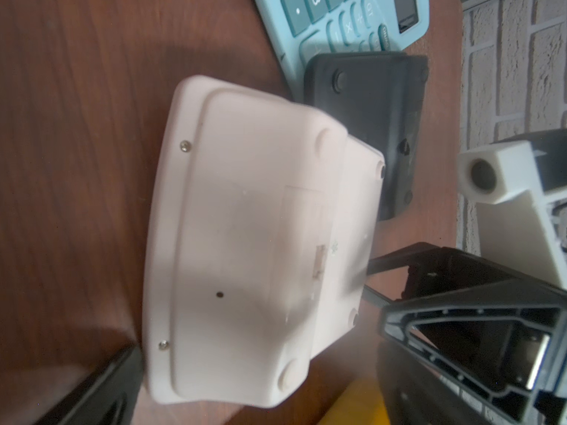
Tell me the sideways offset of the teal calculator at pixel 320,16 relative to the end effector.
Answer:
0.033 m right
Looking down the gripper's axis, how far ahead of the tips is the teal calculator at pixel 320,16?
Answer:
0.107 m
